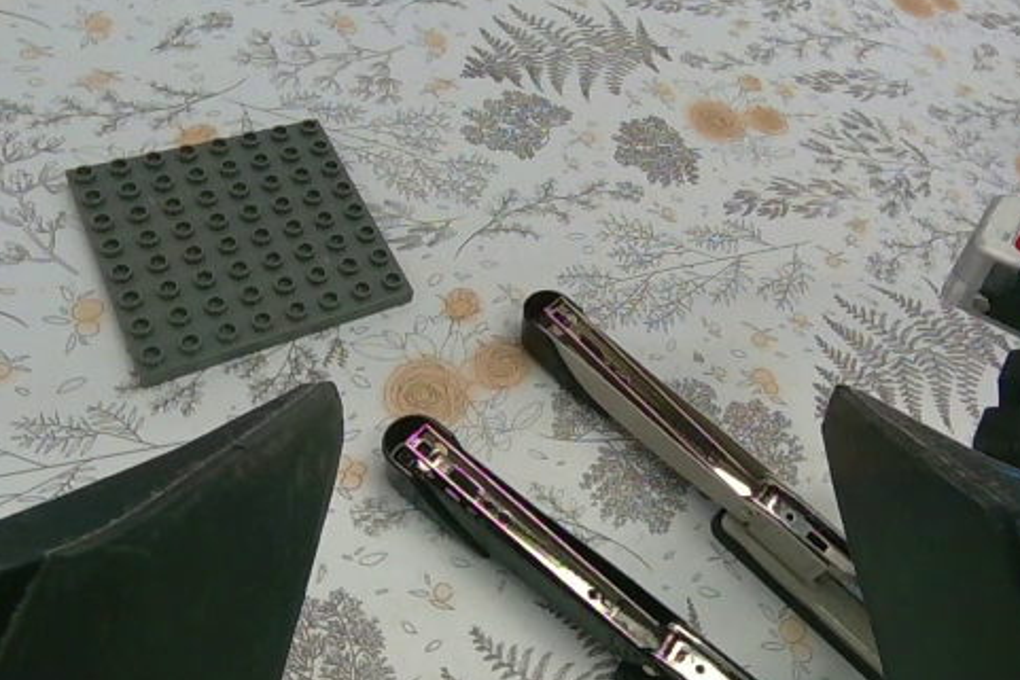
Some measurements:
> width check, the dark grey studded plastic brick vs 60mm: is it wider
Yes
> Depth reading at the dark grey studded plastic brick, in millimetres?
399
